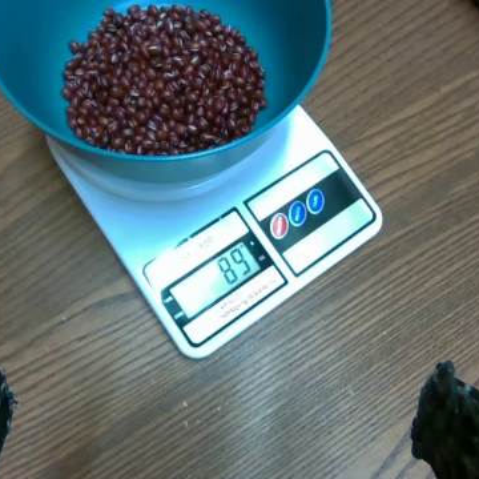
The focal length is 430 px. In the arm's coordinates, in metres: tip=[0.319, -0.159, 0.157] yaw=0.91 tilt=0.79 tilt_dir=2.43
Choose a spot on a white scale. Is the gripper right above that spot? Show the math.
White scale: pixel (224, 240)
Where the gripper would land: (204, 391)
Error right in the image ~ 0.010 m
Error up in the image ~ 0.085 m
Image right, in the arm's axes = (cos(yaw), sin(yaw)) = (cos(0.91), sin(0.91)) = (0.614, 0.790)
Image up, in the arm's axes = (-sin(yaw), cos(yaw)) = (-0.790, 0.614)
Move = error right * image right + error up * image up = 0.010 * (0.614, 0.790) + 0.085 * (-0.790, 0.614) = (-0.061, 0.060) m
Goal = tip + move = (0.319, -0.159) + (-0.061, 0.060) = (0.258, -0.099) m
Length of the move = sqrt((-0.061)**2 + 0.060**2) = 0.086 m
Lined up (within 0.02 m)? 0.086 >= 0.02, so no
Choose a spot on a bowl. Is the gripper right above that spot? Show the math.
Bowl: pixel (28, 28)
Where the gripper would land: (204, 391)
Error right in the image ~ -0.098 m
Error up in the image ~ 0.181 m
Image right, in the arm's axes = (cos(yaw), sin(yaw)) = (cos(0.91), sin(0.91)) = (0.614, 0.790)
Image up, in the arm's axes = (-sin(yaw), cos(yaw)) = (-0.790, 0.614)
Move = error right * image right + error up * image up = -0.098 * (0.614, 0.790) + 0.181 * (-0.790, 0.614) = (-0.203, 0.034) m
Goal = tip + move = (0.319, -0.159) + (-0.203, 0.034) = (0.116, -0.125) m
Length of the move = sqrt((-0.203)**2 + 0.034**2) = 0.206 m
Lined up (within 0.02 m)? 0.206 >= 0.02, so no
